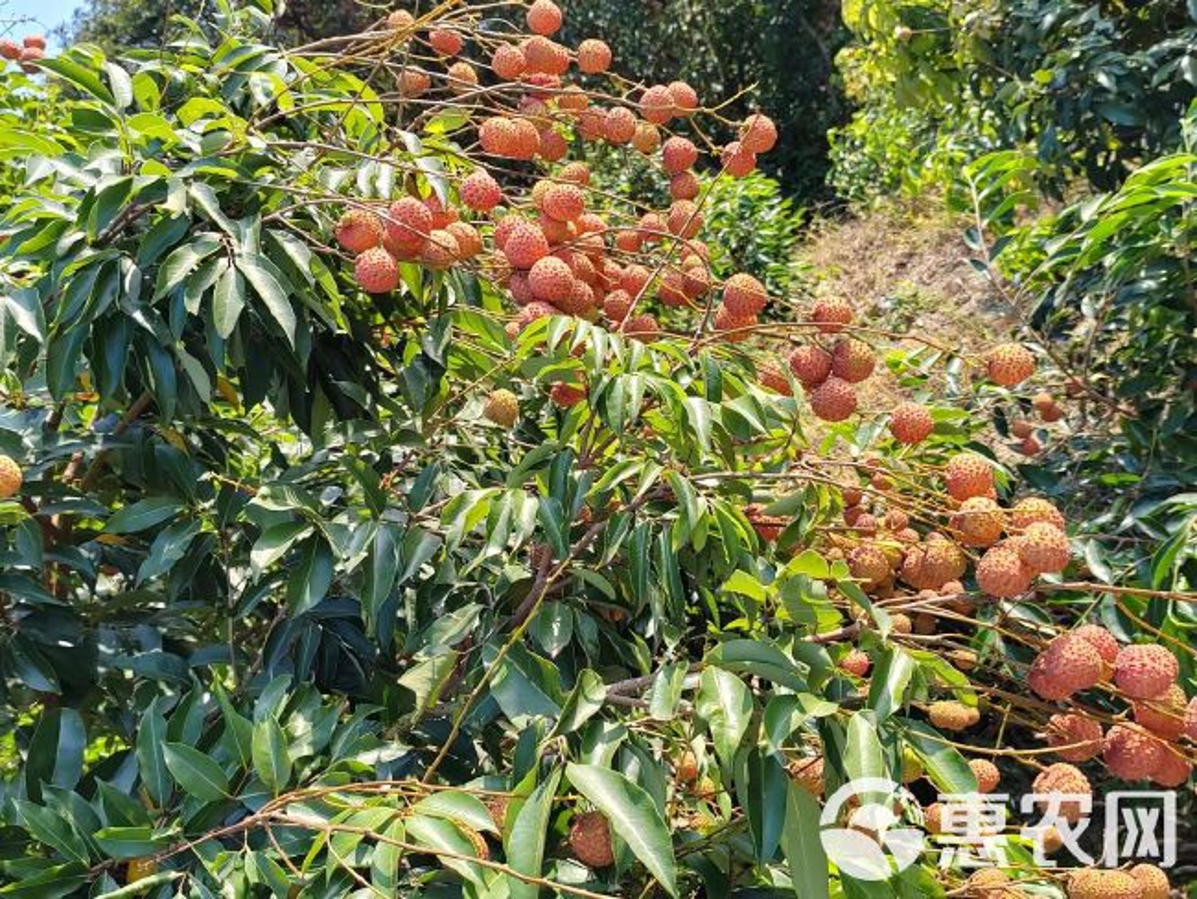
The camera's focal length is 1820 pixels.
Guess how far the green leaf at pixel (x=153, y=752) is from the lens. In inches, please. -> 36.8 inches.
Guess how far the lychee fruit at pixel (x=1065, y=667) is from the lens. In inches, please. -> 34.7 inches.
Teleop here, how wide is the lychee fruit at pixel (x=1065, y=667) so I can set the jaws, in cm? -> 3.6 centimetres.
